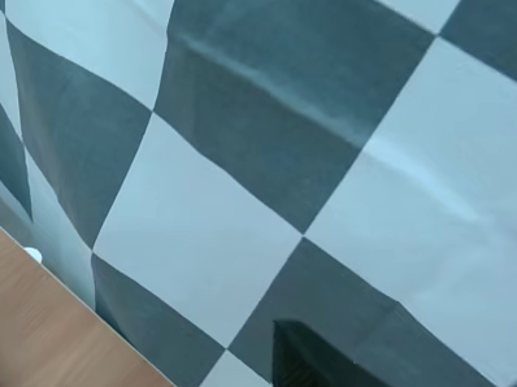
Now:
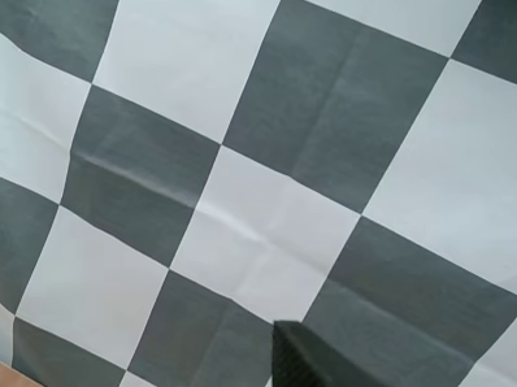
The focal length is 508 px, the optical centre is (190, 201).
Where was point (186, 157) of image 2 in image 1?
[361, 56]
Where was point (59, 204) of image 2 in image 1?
[152, 111]
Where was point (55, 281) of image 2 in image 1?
[142, 216]
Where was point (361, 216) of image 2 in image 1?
out of view
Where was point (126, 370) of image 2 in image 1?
[226, 349]
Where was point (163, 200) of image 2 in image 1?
[308, 127]
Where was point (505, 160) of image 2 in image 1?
out of view
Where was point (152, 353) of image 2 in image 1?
[263, 339]
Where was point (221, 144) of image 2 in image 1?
[437, 36]
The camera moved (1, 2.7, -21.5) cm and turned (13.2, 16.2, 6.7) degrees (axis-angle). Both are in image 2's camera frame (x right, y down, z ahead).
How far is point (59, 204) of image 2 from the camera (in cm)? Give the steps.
Match in image 1: (152, 111)
Lens distortion: small
Without the rotation = (152, 111) rotated by (-13.2, -16.2, -6.7) degrees = (-2, 242)
Parallax in x = -2 - 59 = -61 px
Pixels from centre = -2 - 190 = -192 px
Depth = (focal length × move right - pixels from centre × move ahead) / parallax = (508 × 1 - (-192) × (-21.5)) / (-61) = (508 - 4128) / (-61) = -3620 / (-61) = 59.3 cm
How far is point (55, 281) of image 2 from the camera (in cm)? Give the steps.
Match in image 1: (142, 216)
Lens distortion: small
Without the rotation = (142, 216) rotated by (-13.2, -16.2, -6.7) degrees = (-6, 357)
Parallax in y = 357 - 281 = 76 px
Pixels from centre = 357 - 201 = 156 px
Depth = (focal length × move down - pixels from centre × move ahead) / parallax = (508 × 2.7 - 156 × (-21.5)) / 76 = (1371.6 - (-3354)) / 76 = 4725.6 / 76 = 62.2 cm
